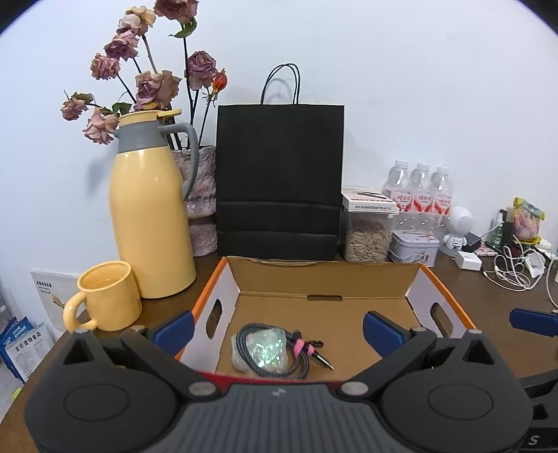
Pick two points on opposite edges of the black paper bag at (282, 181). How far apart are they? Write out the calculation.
Actual size ≈ 25.2 cm
Endpoints: (215, 180), (341, 183)
Apparent size = √((341 − 215)² + (183 − 180)²) = 126 px
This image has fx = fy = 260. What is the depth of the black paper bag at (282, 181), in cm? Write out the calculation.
Depth = focal length × actual size / apparent size = 260 × 25.2 / 126 = 52.0 cm
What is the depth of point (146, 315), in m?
0.371
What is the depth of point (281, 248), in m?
0.549
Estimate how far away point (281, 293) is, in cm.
42.8
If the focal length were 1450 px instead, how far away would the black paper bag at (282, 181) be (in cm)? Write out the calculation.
Depth = focal length × actual size / apparent size = 1450 × 25.2 / 126 = 290.0 cm
